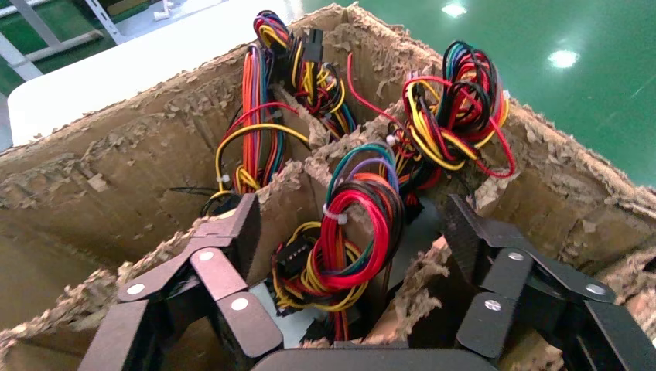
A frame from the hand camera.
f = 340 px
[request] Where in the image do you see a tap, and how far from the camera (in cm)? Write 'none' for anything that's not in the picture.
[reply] none
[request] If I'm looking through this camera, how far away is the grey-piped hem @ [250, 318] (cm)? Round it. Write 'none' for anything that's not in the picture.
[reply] none
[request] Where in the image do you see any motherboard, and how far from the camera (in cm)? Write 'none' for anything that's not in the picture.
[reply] none
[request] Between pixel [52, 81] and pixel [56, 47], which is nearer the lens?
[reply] Pixel [52, 81]
